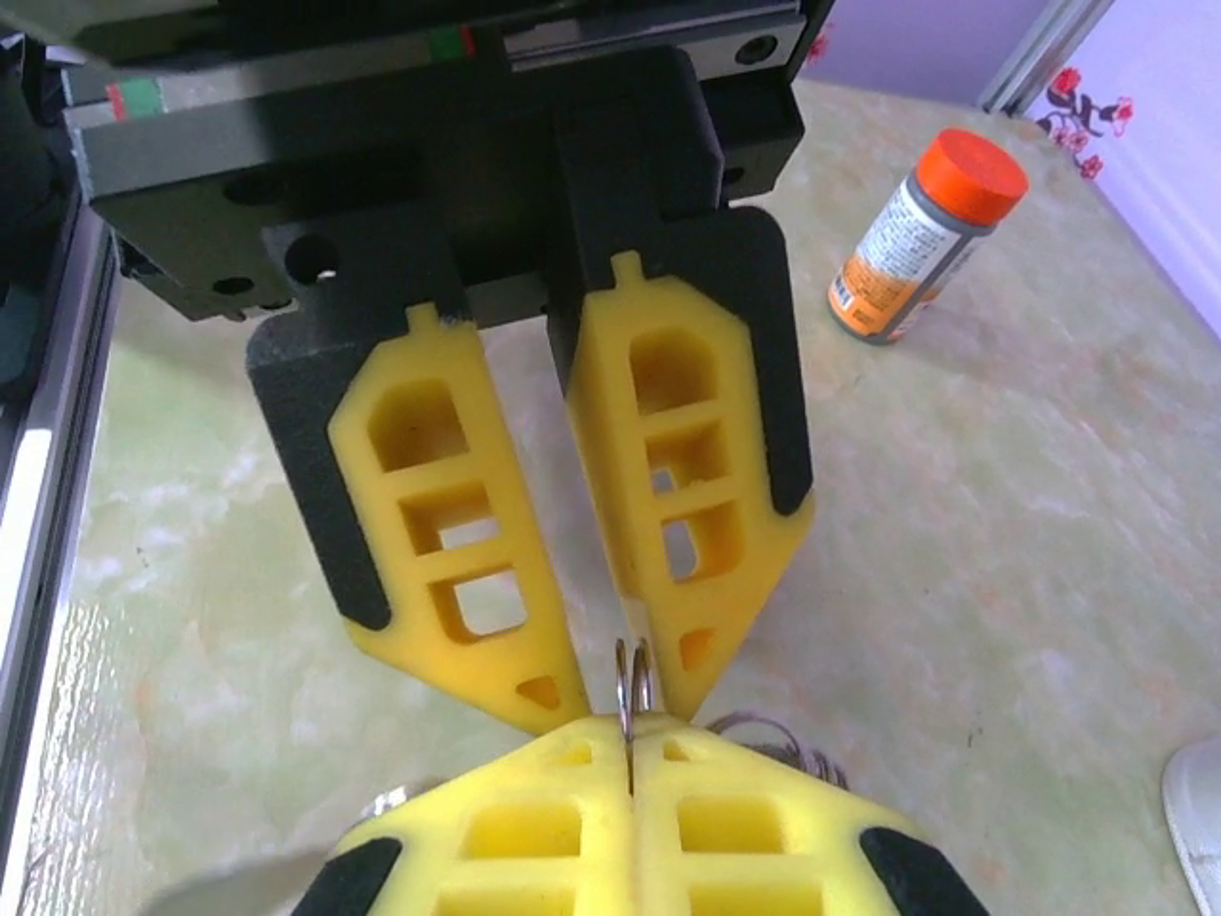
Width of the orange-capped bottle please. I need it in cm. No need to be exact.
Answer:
5
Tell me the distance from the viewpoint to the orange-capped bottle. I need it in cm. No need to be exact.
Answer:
37
